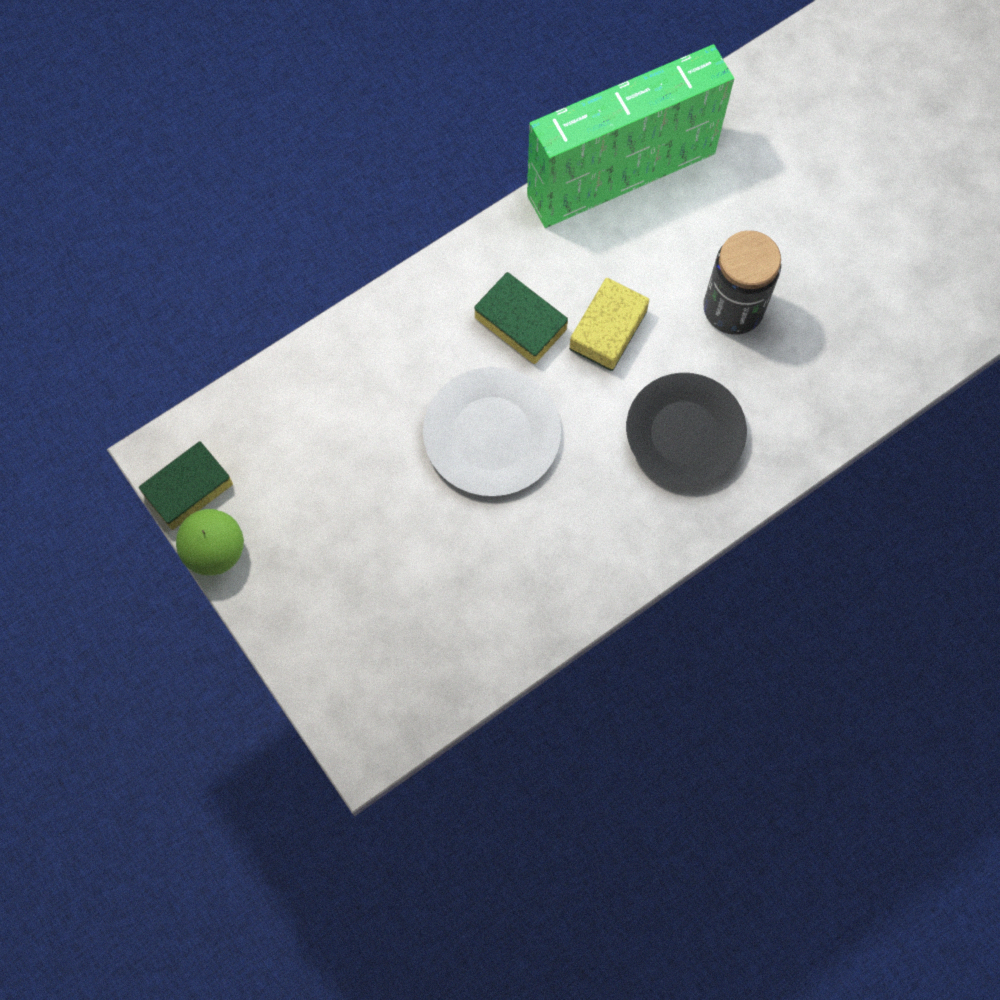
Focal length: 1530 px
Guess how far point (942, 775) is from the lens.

2.72m

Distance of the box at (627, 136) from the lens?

1.96m

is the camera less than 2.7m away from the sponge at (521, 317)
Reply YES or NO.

YES

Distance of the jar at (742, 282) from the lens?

1.90m

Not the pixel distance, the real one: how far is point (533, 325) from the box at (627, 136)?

0.27m

